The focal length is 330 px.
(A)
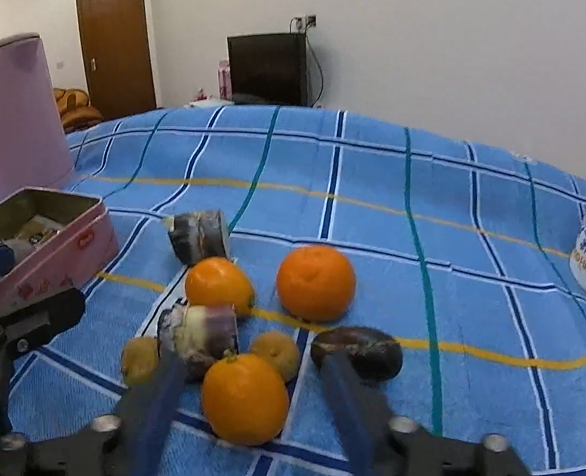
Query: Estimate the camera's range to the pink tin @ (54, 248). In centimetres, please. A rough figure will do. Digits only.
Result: 18
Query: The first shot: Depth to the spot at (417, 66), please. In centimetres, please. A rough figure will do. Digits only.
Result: 123
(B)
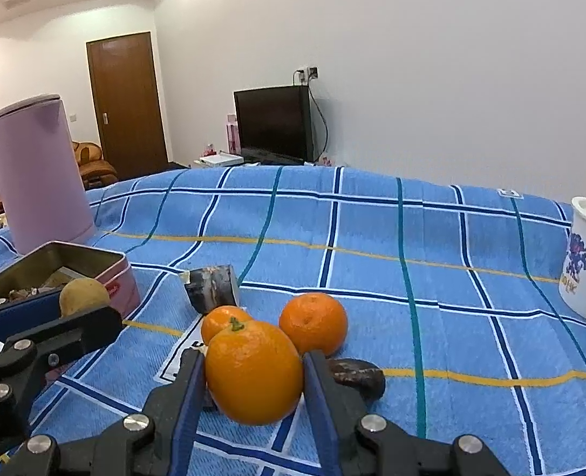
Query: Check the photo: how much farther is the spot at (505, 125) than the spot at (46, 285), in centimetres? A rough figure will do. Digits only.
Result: 73
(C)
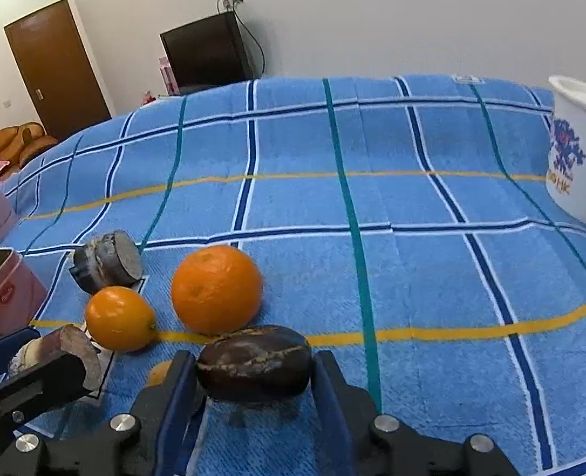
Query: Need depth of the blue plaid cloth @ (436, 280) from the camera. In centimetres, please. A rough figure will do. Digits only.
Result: 17
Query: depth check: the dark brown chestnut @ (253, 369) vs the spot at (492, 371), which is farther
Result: spot at (492, 371)
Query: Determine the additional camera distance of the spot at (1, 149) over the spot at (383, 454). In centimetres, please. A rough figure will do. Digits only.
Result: 243
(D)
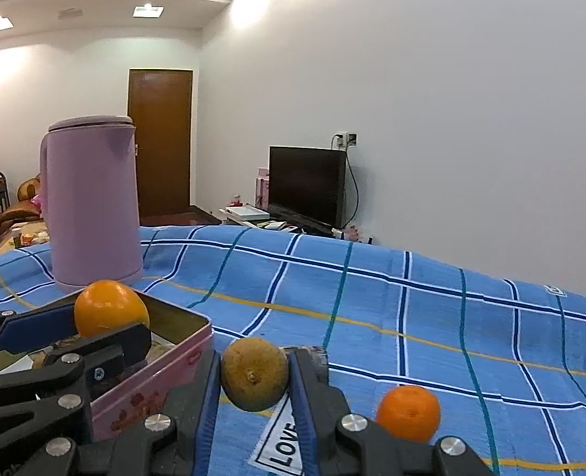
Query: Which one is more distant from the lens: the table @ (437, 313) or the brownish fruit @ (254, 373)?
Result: table
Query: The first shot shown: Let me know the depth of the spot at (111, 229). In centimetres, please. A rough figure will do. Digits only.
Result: 23
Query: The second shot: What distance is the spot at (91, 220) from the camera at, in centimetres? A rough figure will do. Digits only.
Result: 44
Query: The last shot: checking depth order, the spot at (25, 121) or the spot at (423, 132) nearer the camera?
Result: spot at (423, 132)
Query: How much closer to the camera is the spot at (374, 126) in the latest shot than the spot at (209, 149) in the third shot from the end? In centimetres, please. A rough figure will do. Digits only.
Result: 94
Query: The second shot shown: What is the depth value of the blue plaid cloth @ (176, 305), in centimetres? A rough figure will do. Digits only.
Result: 27
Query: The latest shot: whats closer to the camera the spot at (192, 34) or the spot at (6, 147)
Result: spot at (6, 147)
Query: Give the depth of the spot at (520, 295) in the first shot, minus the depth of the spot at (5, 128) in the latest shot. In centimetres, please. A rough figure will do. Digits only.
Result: -262
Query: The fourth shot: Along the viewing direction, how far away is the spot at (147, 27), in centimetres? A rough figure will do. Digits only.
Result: 358
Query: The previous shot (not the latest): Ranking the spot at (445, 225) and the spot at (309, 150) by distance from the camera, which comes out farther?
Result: spot at (309, 150)
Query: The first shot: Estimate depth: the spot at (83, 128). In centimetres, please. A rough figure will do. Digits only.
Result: 283
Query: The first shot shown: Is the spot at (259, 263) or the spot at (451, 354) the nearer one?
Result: spot at (451, 354)
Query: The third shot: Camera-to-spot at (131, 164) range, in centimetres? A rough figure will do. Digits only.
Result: 32
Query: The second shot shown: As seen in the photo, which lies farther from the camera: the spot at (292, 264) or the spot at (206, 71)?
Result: spot at (206, 71)
